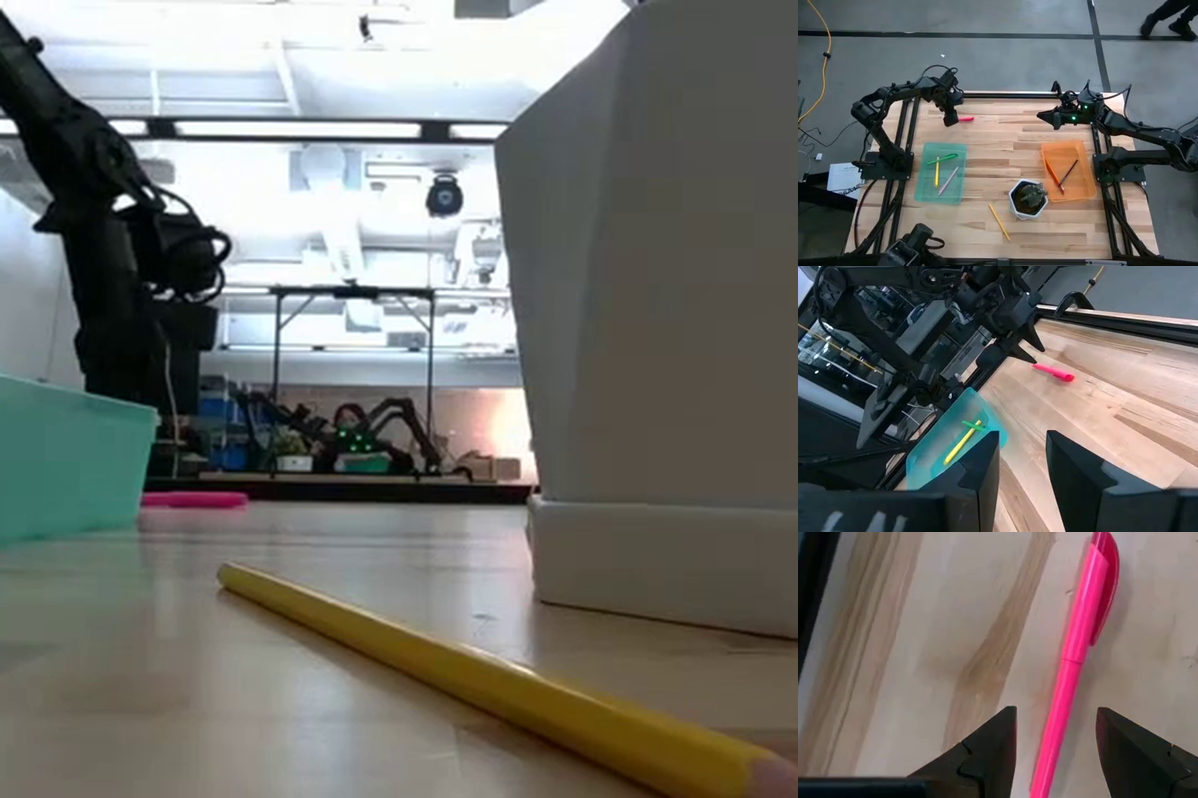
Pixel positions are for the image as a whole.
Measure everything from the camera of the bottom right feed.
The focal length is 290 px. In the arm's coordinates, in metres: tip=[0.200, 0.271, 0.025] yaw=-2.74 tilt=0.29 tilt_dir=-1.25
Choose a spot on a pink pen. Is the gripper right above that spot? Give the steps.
Pink pen: at (1073, 661)
Spot straight below the gripper: (1055, 707)
Error right in the picture: about 0.009 m
Error up in the picture: about 0.021 m
Picture right, in the arm's axes = (cos(yaw), sin(yaw)) = (cos(-2.74), sin(-2.74)) = (-0.920, -0.391)
Picture up, in the arm's axes = (-sin(yaw), cos(yaw)) = (0.391, -0.920)
Move = error right * picture right + error up * picture up = 0.009 * (-0.920, -0.391) + 0.021 * (0.391, -0.920) = (0.000, -0.023) m
New position = tip + move = (0.200, 0.271) + (0.000, -0.023) = (0.200, 0.248) m
Distance to move = sqrt(0.000^2 + (-0.023)^2) = 0.023 m
Lined up (within 0.02 m)? 0.023 >= 0.02, so no
